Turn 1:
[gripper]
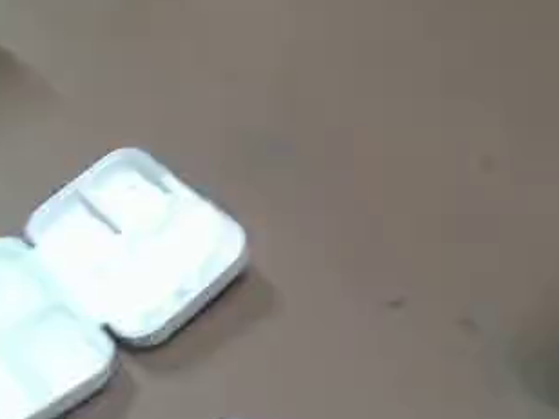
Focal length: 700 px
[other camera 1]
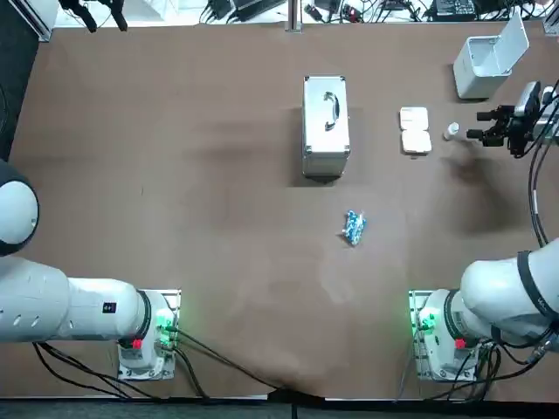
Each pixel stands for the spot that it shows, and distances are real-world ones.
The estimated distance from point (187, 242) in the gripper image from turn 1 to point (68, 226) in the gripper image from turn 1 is 0.071 m.
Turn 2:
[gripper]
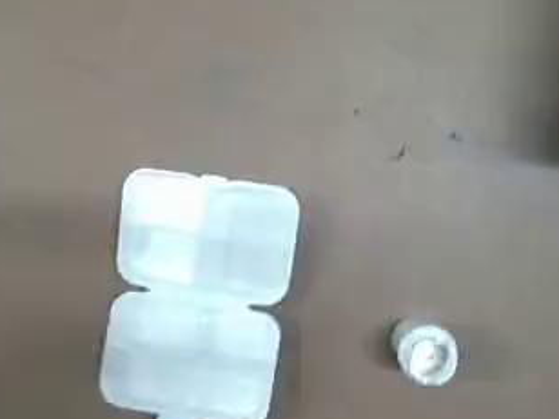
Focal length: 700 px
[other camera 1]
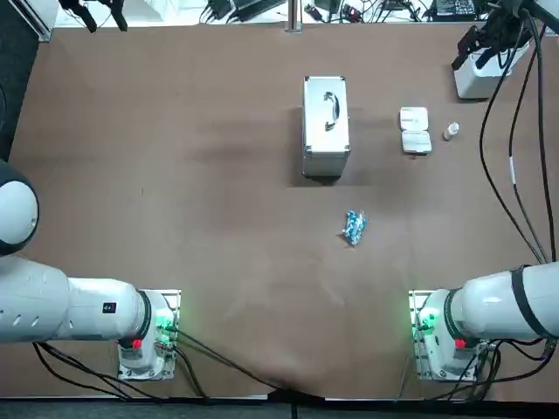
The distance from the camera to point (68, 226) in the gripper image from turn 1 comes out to 0.356 m.
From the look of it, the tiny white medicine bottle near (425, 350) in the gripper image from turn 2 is 0.407 m from the camera.
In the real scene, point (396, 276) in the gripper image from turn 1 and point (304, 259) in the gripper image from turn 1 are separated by 0.045 m, point to point.
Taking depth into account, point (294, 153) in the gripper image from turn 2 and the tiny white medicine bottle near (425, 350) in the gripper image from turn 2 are 0.145 m apart.
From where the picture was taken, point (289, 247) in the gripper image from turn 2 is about 0.431 m away.
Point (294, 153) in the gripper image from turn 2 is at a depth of 0.449 m.
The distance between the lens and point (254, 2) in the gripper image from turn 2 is 0.447 m.
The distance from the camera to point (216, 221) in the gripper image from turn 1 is 0.334 m.
